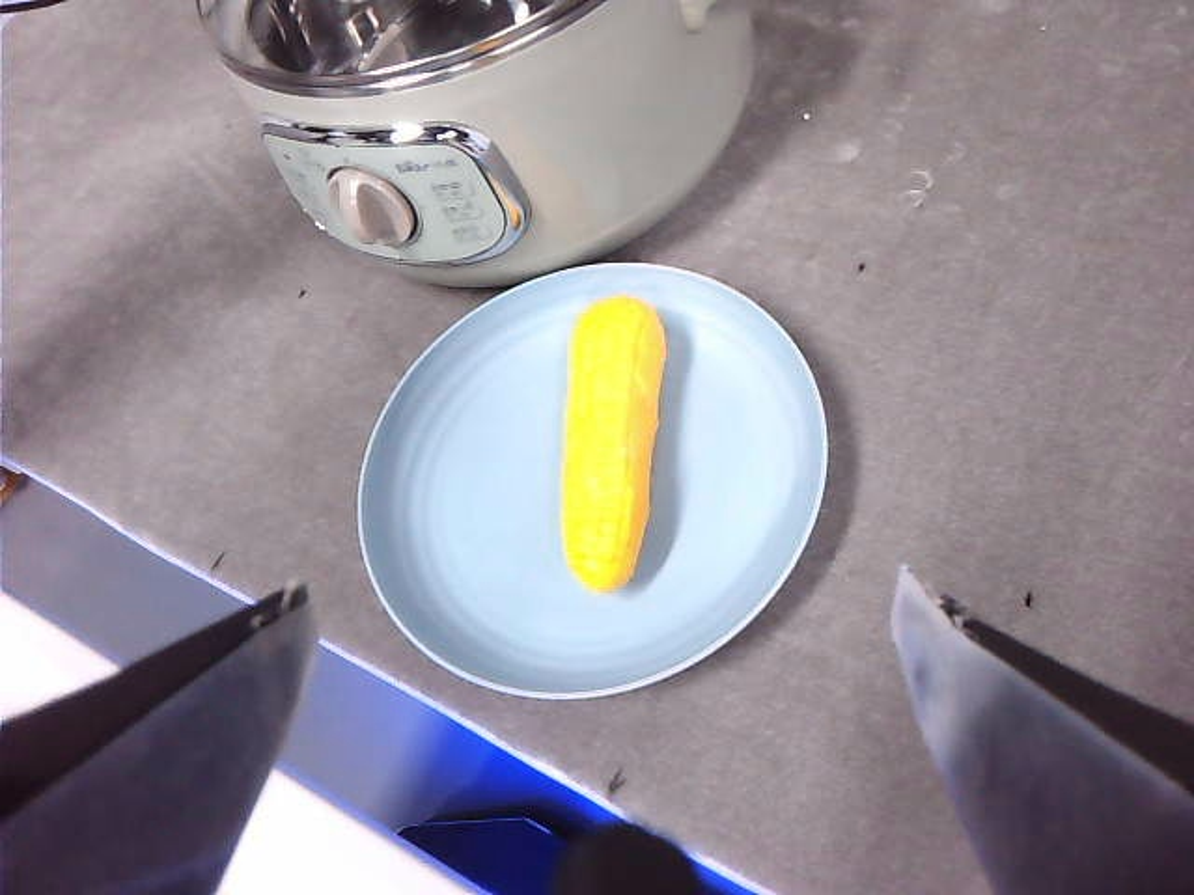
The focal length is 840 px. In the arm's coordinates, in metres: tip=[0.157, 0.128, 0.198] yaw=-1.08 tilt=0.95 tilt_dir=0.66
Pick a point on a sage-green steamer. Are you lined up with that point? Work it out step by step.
Sage-green steamer: at (616, 131)
Going straight down, the gripper lands at: (728, 808)
Gap right in the image ≈ -0.022 m
Gap up in the image ≈ 0.251 m
Image right, in the arm's axes = (cos(yaw), sin(yaw)) = (cos(-1.08), sin(-1.08)) = (0.471, -0.882)
Image up, in the arm's axes = (-sin(yaw), cos(yaw)) = (0.882, 0.471)
Move = gap right × image right + gap up × image up = -0.022 × (0.471, -0.882) + 0.251 × (0.882, 0.471) = (0.211, 0.138) m
New position = tip + move = (0.157, 0.128) + (0.211, 0.138) = (0.368, 0.266) m
Length of the move = √(0.211² + 0.138²) = 0.252 m
Lined up (within 0.02 m)? 0.252 ≥ 0.02, so no
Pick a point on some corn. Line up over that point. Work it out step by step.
Corn: at (616, 439)
Going straight down, the gripper lands at: (728, 808)
Gap right in the image ≈ -0.033 m
Gap up in the image ≈ 0.132 m
Image right, in the arm's axes = (cos(yaw), sin(yaw)) = (cos(-1.08), sin(-1.08)) = (0.471, -0.882)
Image up, in the arm's axes = (-sin(yaw), cos(yaw)) = (0.882, 0.471)
Move = gap right × image right + gap up × image up = -0.033 × (0.471, -0.882) + 0.132 × (0.882, 0.471) = (0.101, 0.091) m
New position = tip + move = (0.157, 0.128) + (0.101, 0.091) = (0.258, 0.219) m
Length of the move = √(0.101² + 0.091²) = 0.136 m
Lined up before the move (within 0.02 m)? 0.136 ≥ 0.02, so no
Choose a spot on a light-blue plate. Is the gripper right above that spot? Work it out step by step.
Light-blue plate: at (450, 485)
Going straight down, the gripper lands at: (728, 808)
Gap right in the image ≈ -0.118 m
Gap up in the image ≈ 0.138 m
Image right, in the arm's axes = (cos(yaw), sin(yaw)) = (cos(-1.08), sin(-1.08)) = (0.471, -0.882)
Image up, in the arm's axes = (-sin(yaw), cos(yaw)) = (0.882, 0.471)
Move = gap right × image right + gap up × image up = -0.118 × (0.471, -0.882) + 0.138 × (0.882, 0.471) = (0.066, 0.169) m
New position = tip + move = (0.157, 0.128) + (0.066, 0.169) = (0.223, 0.297) m
Length of the move = √(0.066² + 0.169²) = 0.181 m
Lined up (within 0.02 m)? 0.181 ≥ 0.02, so no
